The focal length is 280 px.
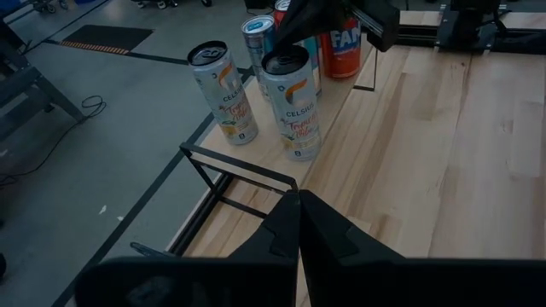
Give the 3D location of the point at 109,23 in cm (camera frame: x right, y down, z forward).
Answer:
(-219.6, -176.2, 363.0)

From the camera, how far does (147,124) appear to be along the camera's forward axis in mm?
2138

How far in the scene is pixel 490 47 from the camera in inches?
25.95

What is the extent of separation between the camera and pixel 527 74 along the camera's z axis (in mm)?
604

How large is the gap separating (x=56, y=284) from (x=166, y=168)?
83.2 centimetres

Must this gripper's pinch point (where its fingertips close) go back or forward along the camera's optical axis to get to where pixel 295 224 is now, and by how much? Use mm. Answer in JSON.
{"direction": "back", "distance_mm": 35}

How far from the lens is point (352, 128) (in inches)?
24.24

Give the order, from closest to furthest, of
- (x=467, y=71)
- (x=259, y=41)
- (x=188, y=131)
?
(x=259, y=41)
(x=467, y=71)
(x=188, y=131)

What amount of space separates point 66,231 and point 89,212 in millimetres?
156

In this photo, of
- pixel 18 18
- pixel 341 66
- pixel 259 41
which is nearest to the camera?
pixel 259 41

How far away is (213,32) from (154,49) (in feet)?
2.139

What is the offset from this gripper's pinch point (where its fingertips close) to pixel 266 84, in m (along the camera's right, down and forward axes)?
(-0.019, -0.099, 0.200)

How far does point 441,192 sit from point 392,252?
50.4 centimetres

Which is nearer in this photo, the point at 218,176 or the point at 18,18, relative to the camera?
the point at 218,176

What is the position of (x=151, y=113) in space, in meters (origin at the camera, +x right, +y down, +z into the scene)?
(-0.994, -0.339, 2.215)

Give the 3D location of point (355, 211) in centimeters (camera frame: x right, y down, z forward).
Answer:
(14.5, 10.1, 49.6)

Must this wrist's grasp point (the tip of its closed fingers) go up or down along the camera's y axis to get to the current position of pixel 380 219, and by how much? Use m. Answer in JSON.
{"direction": "down", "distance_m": 0.091}

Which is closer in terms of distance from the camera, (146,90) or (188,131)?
(188,131)

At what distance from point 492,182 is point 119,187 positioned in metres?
1.925

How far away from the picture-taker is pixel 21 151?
89.28 inches

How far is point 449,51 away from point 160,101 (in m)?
2.130

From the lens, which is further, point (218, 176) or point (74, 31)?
point (74, 31)

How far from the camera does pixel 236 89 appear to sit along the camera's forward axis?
37.8 centimetres

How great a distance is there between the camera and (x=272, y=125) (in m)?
0.465

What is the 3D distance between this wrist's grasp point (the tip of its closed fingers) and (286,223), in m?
0.035

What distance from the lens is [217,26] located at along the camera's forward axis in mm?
2912

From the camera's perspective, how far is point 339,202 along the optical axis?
0.515 m
